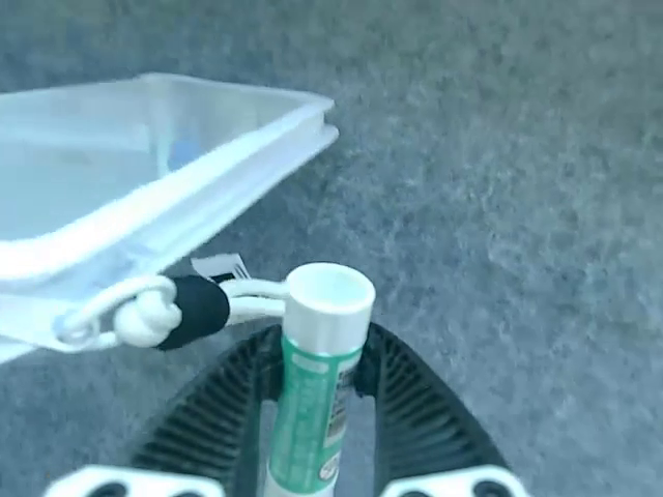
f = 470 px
Between the surface at (527, 303) and the green-and-white tube at pixel (309, 426), which is at greater depth?
the surface at (527, 303)
Between the surface at (197, 37) and the surface at (635, 108), which is at greater depth?
the surface at (197, 37)
46 cm — is the surface at (612, 70) closer than that to the camera? Yes or no?
yes
how far away is the surface at (258, 278) from the camera in this shot
Report lengths in cm.
27 cm
Camera-to-surface at (529, 182) range? Report lengths in cm.
25 cm
Length of the straight line joining the surface at (258, 278) and the green-and-white tube at pixel (309, 426)? Report lengths in cm.
16 cm
What depth does the camera see the surface at (576, 69) at? Report lengths in cm.
25 cm
